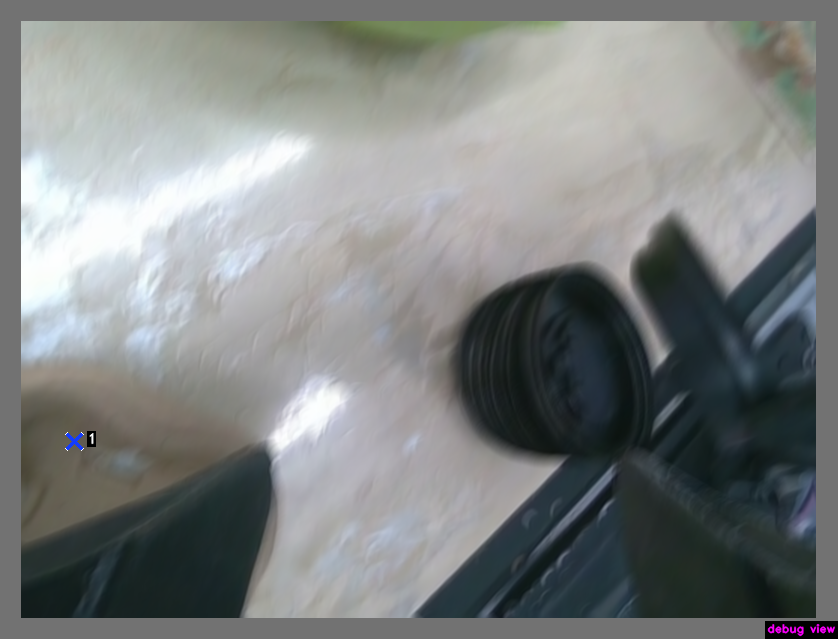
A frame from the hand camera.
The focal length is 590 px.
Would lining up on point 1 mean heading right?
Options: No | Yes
No
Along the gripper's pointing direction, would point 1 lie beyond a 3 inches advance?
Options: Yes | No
No
